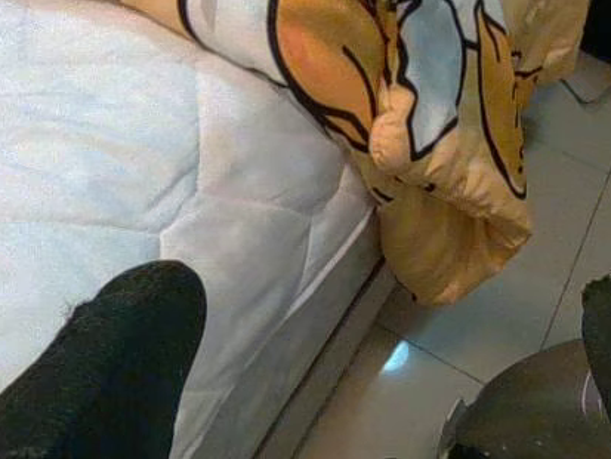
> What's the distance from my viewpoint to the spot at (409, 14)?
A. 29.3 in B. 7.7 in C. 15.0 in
C
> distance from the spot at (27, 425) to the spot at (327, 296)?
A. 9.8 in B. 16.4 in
B
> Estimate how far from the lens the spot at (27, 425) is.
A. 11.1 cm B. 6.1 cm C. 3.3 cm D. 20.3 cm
B
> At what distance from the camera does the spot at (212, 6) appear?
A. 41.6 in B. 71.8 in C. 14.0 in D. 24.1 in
C
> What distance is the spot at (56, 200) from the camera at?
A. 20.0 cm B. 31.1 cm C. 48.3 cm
B
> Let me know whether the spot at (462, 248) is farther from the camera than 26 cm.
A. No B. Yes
B
